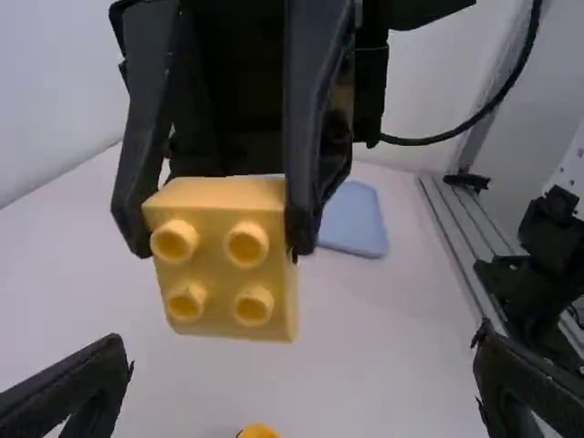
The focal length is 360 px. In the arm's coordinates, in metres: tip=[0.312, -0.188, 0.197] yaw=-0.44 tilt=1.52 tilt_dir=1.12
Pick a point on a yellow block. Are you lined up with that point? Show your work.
Yellow block: at (225, 269)
Spot straight below the gripper: (301, 351)
Gap right in the image ≈ -0.021 m
Gap up in the image ≈ -0.002 m
Image right, in the arm's axes = (cos(yaw), sin(yaw)) = (cos(-0.44), sin(-0.44)) = (0.905, -0.426)
Image up, in the arm's axes = (-sin(yaw), cos(yaw)) = (0.426, 0.905)
Move = gap right × image right + gap up × image up = -0.021 × (0.905, -0.426) + (-0.002) × (0.426, 0.905) = (-0.020, 0.007) m
New position = tip + move = (0.312, -0.188) + (-0.020, 0.007) = (0.292, -0.181) m
Length of the move = √((-0.020)² + 0.007²) = 0.021 m
Lined up (within 0.02 m)? 0.021 ≥ 0.02, so no
